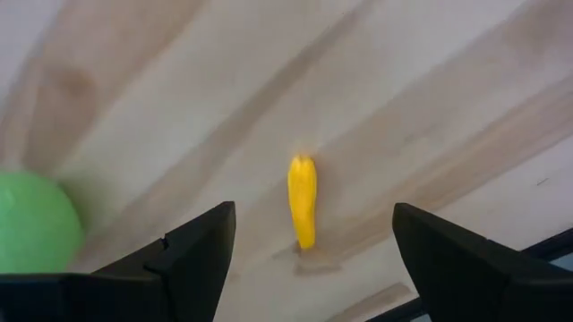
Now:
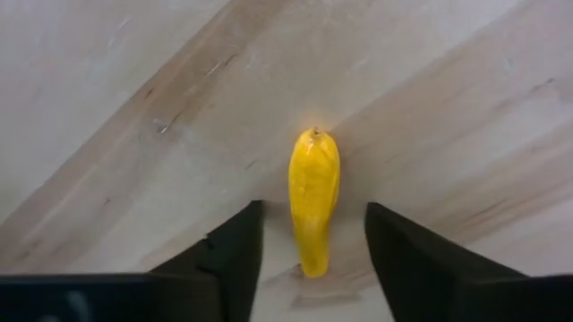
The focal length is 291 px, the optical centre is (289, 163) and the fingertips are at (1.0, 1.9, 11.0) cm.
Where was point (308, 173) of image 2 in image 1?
[298, 181]
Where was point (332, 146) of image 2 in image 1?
[311, 165]
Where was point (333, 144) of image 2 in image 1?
[311, 163]
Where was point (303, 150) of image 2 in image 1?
[294, 168]
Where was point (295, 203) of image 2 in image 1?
[291, 199]
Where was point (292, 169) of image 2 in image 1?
[289, 178]
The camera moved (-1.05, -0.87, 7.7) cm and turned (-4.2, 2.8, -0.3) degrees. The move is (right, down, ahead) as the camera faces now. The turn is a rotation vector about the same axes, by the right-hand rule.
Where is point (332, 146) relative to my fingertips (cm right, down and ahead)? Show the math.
In image 1: (311, 165)
Lens distortion: small
Without the rotation = (311, 165) rotated by (4.2, -2.8, 0.3) degrees = (297, 144)
Disparity in x = 297 - 332 = -35 px
Pixels from centre = 297 - 289 = 8 px
Depth = (focal length * move right - pixels from centre * move ahead) / disparity = (291 * (-1.05) - 8 * 7.7) / (-35) = (-305.55 - 61.6) / (-35) = -367.15 / (-35) = 10.5 cm
Right of the camera = (x - centre x) * depth / focal length = (332 - 289) * 10.5 / 291 = 1.6 cm
Down from the camera = (y - centre y) * depth / focal length = (146 - 163) * 10.5 / 291 = -0.6 cm
From the fingertips = (right, down, depth) - fingertips = (1.6, -0.6, 10.5) - (1.0, 1.9, 11.0) = (0.6, -2.5, -0.5) cm
Between the fingers? no
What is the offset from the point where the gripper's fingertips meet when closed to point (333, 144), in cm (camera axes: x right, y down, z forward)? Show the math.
In image 1: (311, 163)
Lens distortion: small
Without the rotation = (311, 163) rotated by (4.2, -2.8, 0.3) degrees = (297, 142)
Disparity in x = 297 - 333 = -36 px
Pixels from centre = 297 - 289 = 8 px
Depth = (focal length * move right - pixels from centre * move ahead) / disparity = (291 * (-1.05) - 8 * 7.7) / (-36) = (-305.55 - 61.6) / (-36) = -367.15 / (-36) = 10.2 cm
Right of the camera = (x - centre x) * depth / focal length = (333 - 289) * 10.2 / 291 = 1.5 cm
Down from the camera = (y - centre y) * depth / focal length = (144 - 163) * 10.2 / 291 = -0.7 cm
From the fingertips = (right, down, depth) - fingertips = (1.5, -0.7, 10.2) - (1.0, 1.9, 11.0) = (0.5, -2.6, -0.8) cm
Between the fingers? no
